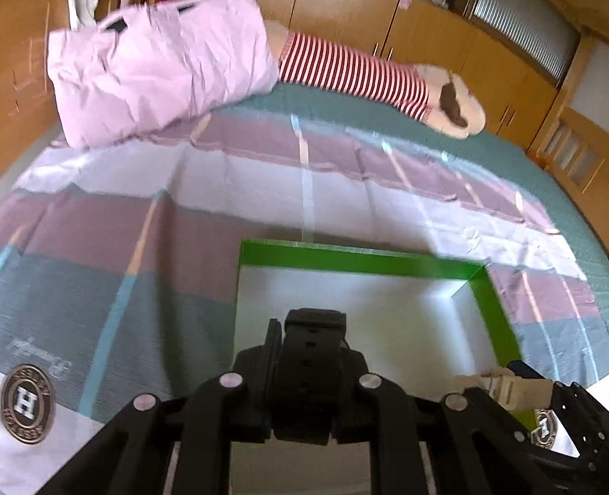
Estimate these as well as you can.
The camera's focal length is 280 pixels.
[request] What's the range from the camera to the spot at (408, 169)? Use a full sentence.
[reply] The spot at (408, 169) is at a depth of 54.0 centimeters.
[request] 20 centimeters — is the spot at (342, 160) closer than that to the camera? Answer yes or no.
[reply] no
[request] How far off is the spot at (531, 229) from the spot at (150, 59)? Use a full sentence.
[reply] From the spot at (150, 59) to the spot at (531, 229) it is 90.9 centimeters.
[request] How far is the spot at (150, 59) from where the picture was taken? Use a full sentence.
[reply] The spot at (150, 59) appears at a camera distance of 36.9 centimeters.
